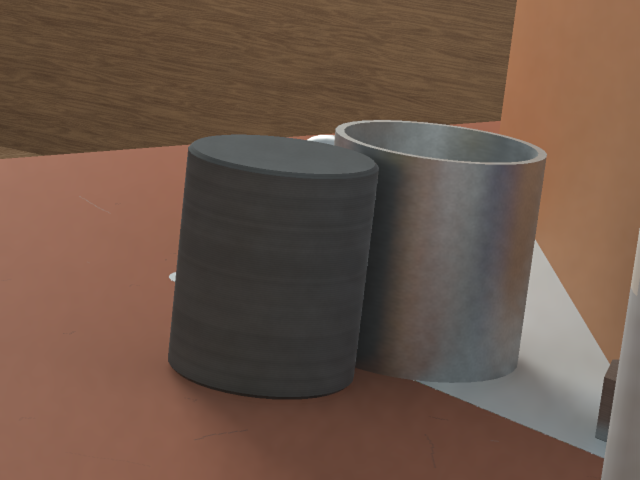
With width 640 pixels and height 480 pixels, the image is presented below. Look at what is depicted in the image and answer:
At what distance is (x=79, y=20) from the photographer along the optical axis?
14.691 feet

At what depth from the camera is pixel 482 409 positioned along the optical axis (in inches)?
24.36

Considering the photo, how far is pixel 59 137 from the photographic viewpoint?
4554mm

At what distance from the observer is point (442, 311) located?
63.6 centimetres

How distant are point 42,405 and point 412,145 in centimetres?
18.8

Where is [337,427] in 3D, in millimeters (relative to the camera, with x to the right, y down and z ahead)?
(5, 58, 585)

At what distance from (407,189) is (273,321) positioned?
0.07m

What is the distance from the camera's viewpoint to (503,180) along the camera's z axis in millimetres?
631

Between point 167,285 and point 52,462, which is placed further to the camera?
point 167,285

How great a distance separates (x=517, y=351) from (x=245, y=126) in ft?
12.13

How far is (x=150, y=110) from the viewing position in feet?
14.56

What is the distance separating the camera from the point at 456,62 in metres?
4.11

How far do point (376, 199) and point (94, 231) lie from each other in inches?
7.85

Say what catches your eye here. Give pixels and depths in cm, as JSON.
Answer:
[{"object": "cylinder", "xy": [271, 266], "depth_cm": 59.3}]

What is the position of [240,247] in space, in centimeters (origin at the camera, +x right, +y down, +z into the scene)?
(-2.5, 0.2, 59.3)

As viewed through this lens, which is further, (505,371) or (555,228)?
(555,228)

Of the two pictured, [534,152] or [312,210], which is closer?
[312,210]

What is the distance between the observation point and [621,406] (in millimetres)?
489
